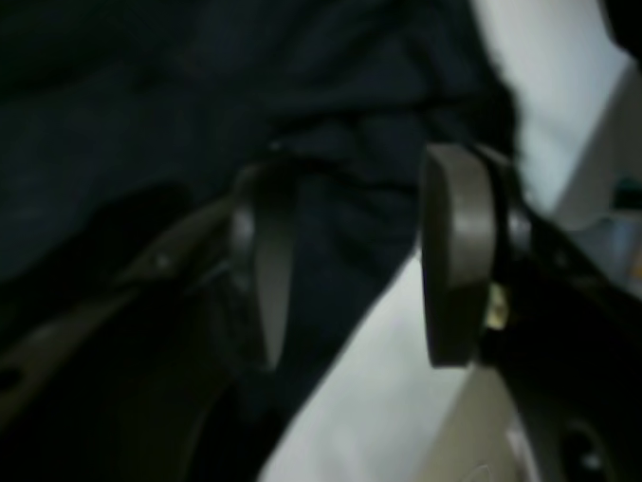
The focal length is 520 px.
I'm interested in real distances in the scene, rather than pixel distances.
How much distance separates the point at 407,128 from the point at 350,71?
0.161ft

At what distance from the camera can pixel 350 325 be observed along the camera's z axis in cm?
24.6

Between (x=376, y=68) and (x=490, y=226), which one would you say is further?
(x=376, y=68)

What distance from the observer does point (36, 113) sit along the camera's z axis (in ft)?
0.447

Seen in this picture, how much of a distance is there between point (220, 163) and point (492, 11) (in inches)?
9.56

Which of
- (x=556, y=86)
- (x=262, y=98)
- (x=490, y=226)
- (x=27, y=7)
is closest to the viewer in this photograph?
(x=490, y=226)

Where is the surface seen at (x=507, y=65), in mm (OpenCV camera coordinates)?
(129, -121, 339)

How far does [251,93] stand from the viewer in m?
0.190

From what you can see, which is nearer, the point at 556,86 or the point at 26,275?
the point at 26,275

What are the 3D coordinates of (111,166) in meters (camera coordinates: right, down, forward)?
(-0.058, -0.021, 0.152)

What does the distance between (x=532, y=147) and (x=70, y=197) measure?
32.2 centimetres

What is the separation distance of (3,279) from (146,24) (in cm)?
8.2

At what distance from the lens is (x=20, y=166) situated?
13.6 centimetres

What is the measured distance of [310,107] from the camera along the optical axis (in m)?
0.211

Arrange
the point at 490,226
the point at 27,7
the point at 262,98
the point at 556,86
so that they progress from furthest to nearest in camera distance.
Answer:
the point at 556,86, the point at 262,98, the point at 27,7, the point at 490,226

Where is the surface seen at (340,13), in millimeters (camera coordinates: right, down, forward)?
(9, -101, 225)

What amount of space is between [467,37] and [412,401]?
0.218 meters

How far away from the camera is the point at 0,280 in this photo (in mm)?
138

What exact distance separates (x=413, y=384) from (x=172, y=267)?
236mm

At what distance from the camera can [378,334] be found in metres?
0.269

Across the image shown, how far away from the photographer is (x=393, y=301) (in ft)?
0.901

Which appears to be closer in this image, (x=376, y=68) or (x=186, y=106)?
(x=186, y=106)

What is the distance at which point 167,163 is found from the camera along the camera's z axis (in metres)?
0.164
